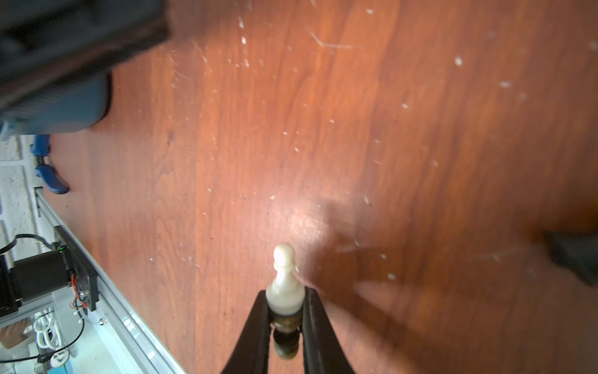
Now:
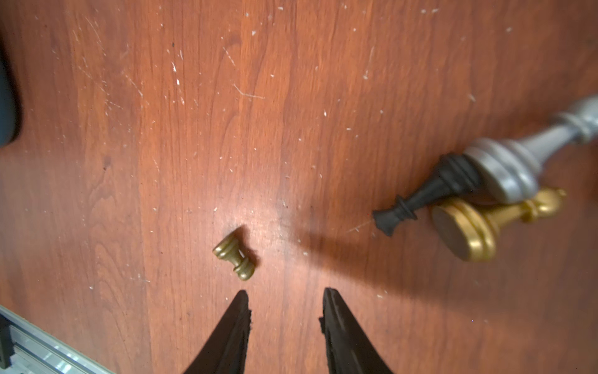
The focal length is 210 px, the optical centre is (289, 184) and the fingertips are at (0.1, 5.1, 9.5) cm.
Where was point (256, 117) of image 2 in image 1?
[339, 77]
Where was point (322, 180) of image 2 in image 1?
[437, 170]
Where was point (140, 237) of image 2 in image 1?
[193, 218]
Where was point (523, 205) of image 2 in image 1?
out of view
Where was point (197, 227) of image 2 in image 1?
[250, 216]
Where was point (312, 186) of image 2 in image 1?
[418, 178]
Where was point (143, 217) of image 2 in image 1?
[198, 197]
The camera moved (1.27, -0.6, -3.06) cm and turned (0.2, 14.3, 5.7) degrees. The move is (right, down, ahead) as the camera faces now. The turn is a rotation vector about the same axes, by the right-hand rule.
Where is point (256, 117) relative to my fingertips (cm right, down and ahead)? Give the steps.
In image 1: (339, 77)
Lens distortion: small
With the camera's turn undone = (339, 77) rotated by (-0.2, -14.3, -5.7) degrees = (275, 78)
Shift in y = 78 - 117 = -39 px
Pixels from centre = 78 - 184 = -106 px
Depth = (focal length * move down - pixels from centre * move ahead) / shift = (210 * (-0.6) - (-106) * (-3.06)) / (-39) = (-126 - 324.36) / (-39) = -450.36 / (-39) = 11.5 cm
Right of the camera ~ -1.8 cm
Down from the camera ~ -3.4 cm
Offset = (right, down, depth) - fingertips = (-1.8, -3.4, 11.5) - (0.1, 5.1, 9.5) = (-1.9, -8.5, 2.0) cm
Between the fingers? no
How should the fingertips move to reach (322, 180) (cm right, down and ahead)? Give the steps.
In image 1: (437, 170)
Lens distortion: small
With the camera's turn undone = (437, 170) rotated by (-0.2, -14.3, -5.7) degrees = (367, 162)
Shift in x = 367 - 322 = 45 px
Pixels from centre = 367 - 289 = 78 px
Depth = (focal length * move right - pixels from centre * move ahead) / shift = (210 * 1.27 - 78 * (-3.06)) / 45 = (266.7 - (-238.68)) / 45 = 505.38 / 45 = 11.2 cm
Right of the camera = (x - centre x) * depth / focal length = (322 - 289) * 11.2 / 210 = 1.8 cm
Down from the camera = (y - centre y) * depth / focal length = (180 - 184) * 11.2 / 210 = -0.2 cm
Offset = (right, down, depth) - fingertips = (1.8, -0.2, 11.2) - (0.1, 5.1, 9.5) = (1.7, -5.3, 1.7) cm
Between the fingers? no
